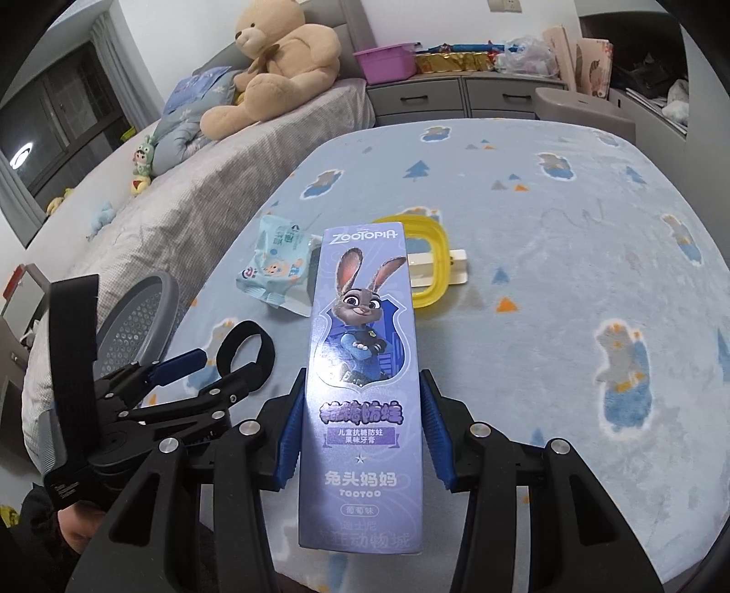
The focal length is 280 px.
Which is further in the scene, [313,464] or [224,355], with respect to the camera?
[224,355]

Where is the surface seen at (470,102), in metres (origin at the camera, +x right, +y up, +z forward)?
(0.466, 0.899, 0.937)

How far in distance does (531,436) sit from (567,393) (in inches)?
1.46

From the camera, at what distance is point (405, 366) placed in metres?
0.102

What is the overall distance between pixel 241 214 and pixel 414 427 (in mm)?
736

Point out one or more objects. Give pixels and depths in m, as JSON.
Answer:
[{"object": "blanket", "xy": [547, 227], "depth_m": 0.222}, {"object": "purple box", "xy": [360, 365], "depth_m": 0.103}]

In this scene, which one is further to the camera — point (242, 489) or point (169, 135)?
point (169, 135)

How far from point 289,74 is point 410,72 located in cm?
56.6

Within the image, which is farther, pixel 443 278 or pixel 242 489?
pixel 443 278

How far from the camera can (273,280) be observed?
22.4cm

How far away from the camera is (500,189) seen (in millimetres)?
276

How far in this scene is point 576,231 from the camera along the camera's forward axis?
0.209 meters

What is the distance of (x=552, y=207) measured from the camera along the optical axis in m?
0.236

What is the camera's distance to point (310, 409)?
9.5cm

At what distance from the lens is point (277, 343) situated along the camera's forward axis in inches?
9.03

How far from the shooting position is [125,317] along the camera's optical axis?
381mm

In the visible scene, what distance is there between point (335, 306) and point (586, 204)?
30.3 cm

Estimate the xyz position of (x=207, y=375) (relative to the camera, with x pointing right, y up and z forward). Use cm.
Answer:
(-14.9, -6.6, 22.9)
